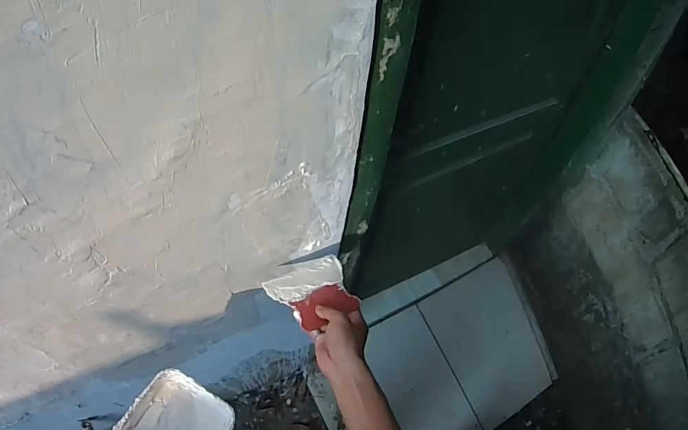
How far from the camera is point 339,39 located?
35.8cm

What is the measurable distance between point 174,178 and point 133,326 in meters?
0.33

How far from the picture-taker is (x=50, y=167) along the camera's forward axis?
282 millimetres

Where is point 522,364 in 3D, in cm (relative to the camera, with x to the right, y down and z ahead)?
(76.1, 57.8, 156.7)

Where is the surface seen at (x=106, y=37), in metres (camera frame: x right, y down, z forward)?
(-0.150, -0.124, 0.234)

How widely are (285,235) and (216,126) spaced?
0.858 ft

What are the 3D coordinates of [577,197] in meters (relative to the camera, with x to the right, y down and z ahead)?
(0.830, -0.076, 1.329)

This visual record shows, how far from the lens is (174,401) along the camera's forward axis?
0.49m

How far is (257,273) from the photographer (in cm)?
64.8

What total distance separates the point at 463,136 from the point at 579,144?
0.59 metres

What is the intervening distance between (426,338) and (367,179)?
44.73 inches

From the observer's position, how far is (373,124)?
52.1cm

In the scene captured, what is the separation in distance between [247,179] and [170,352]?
1.527 ft

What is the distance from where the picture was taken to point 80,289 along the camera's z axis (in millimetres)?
425

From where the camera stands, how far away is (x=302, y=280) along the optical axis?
24.71 inches

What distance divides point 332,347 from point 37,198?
0.38 meters

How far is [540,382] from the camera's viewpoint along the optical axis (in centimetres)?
152.7

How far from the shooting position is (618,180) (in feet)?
3.67
